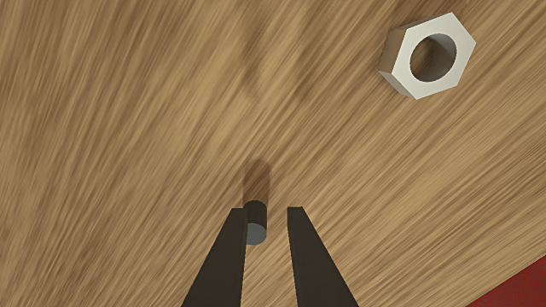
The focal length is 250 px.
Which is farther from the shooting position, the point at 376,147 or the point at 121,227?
the point at 121,227

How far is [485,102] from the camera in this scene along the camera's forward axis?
135 millimetres

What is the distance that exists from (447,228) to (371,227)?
5.3cm

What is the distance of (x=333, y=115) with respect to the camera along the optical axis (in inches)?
5.43

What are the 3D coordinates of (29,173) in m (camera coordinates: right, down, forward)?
(-0.150, 0.012, 0.152)

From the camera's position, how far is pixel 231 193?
0.158 meters

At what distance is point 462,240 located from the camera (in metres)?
0.175

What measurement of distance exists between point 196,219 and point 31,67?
12.1 centimetres

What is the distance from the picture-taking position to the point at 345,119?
0.456 feet

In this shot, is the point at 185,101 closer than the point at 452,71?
No

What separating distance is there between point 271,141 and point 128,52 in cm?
8.7

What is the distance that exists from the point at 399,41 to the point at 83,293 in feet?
0.905

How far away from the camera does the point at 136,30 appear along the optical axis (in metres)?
0.120

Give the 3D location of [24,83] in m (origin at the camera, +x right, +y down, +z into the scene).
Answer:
(-0.131, -0.037, 0.130)

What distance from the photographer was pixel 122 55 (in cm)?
12.5

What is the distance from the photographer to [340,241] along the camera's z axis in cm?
17.5

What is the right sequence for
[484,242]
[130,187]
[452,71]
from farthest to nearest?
1. [484,242]
2. [130,187]
3. [452,71]
